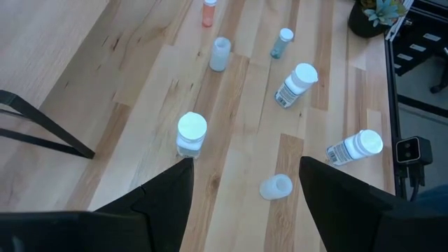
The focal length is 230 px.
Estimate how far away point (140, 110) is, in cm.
38.7
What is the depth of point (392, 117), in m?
0.477
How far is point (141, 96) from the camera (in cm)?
39.7
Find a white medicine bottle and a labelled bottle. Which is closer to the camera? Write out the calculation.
White medicine bottle: pixel (192, 125), depth ≈ 30.2 cm
Labelled bottle: pixel (287, 34), depth ≈ 42.9 cm
Comparison: 30.2 < 42.9
Answer: white medicine bottle
